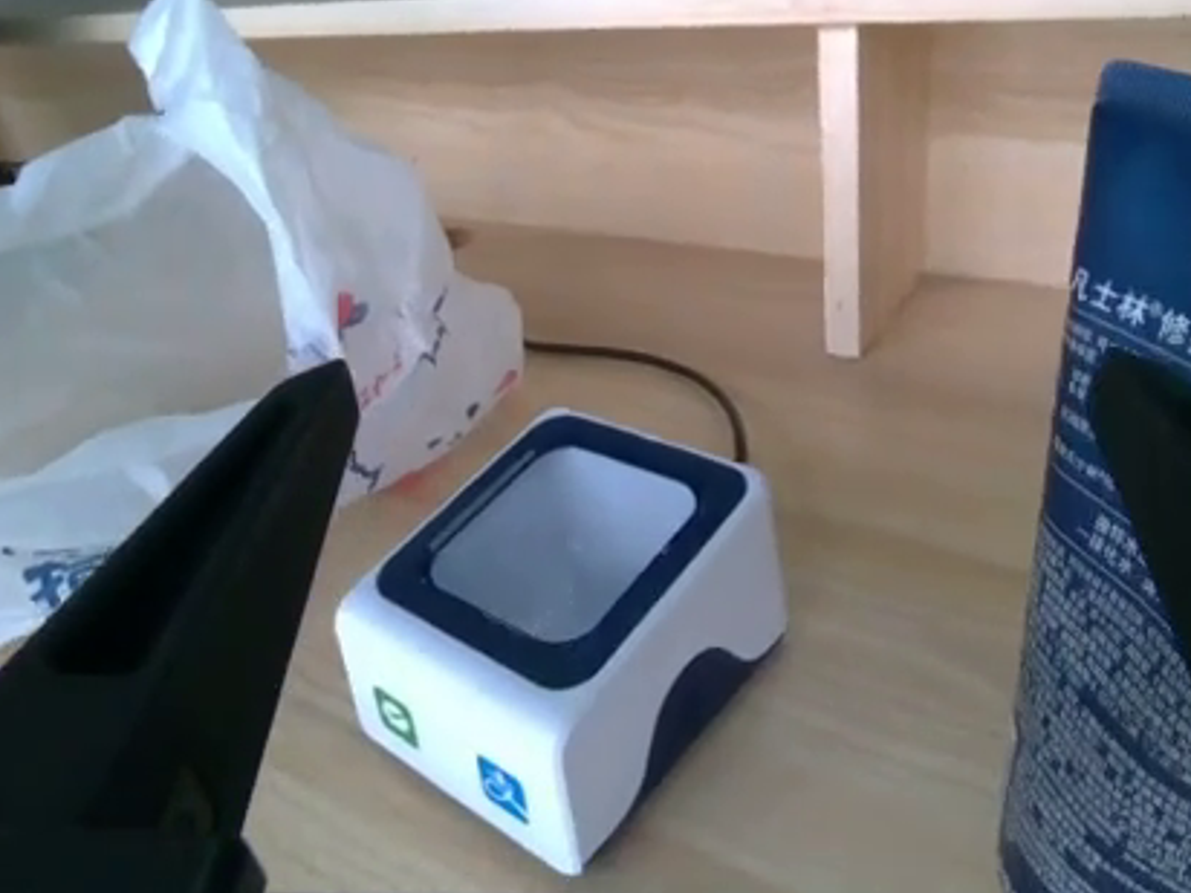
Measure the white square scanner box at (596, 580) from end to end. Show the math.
True size ≈ 12.2 cm
Endpoints: (428, 776), (705, 454)
Size in pixels = sqrt((705 - 428)^2 + (776 - 454)^2) = 425 px
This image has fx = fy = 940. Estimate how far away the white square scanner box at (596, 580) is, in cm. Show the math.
Distance = focal length * true size / size in pixels = 940 * 12.2 / 425 = 27.0 cm
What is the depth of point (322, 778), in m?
0.29
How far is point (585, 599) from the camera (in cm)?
25.6
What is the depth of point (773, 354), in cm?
46.1
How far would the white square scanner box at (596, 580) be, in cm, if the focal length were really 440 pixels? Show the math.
Distance = focal length * true size / size in pixels = 440 * 12.2 / 425 = 12.6 cm
